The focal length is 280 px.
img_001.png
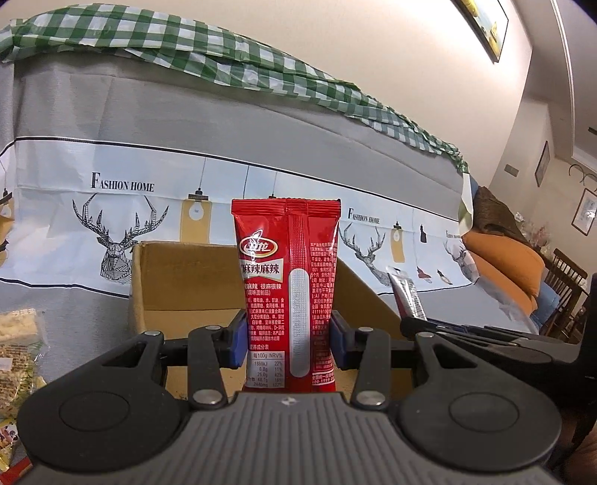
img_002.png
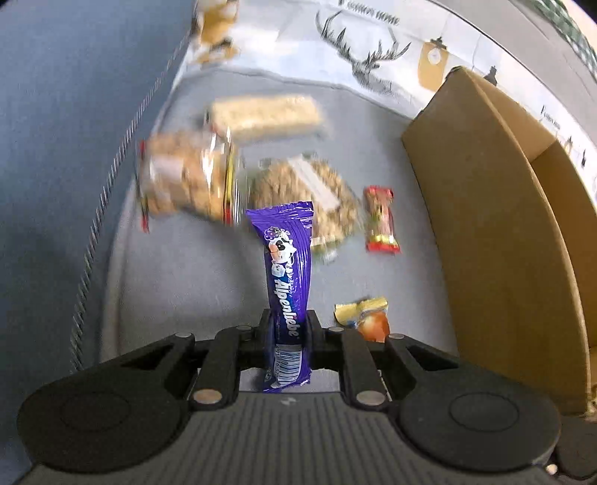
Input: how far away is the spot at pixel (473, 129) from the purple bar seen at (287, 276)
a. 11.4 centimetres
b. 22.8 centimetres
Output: b. 22.8 centimetres
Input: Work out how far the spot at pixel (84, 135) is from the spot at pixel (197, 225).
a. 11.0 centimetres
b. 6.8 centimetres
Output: a. 11.0 centimetres
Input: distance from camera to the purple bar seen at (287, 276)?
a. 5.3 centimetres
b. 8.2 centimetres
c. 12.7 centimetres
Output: c. 12.7 centimetres
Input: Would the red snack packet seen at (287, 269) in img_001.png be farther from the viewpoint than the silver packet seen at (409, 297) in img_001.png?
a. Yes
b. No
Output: b. No
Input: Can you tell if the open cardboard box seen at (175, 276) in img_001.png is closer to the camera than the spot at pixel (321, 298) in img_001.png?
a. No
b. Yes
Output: a. No
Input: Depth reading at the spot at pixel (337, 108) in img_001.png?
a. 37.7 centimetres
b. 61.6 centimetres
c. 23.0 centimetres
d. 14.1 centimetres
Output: b. 61.6 centimetres
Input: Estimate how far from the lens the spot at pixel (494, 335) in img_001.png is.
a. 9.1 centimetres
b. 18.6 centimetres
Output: b. 18.6 centimetres
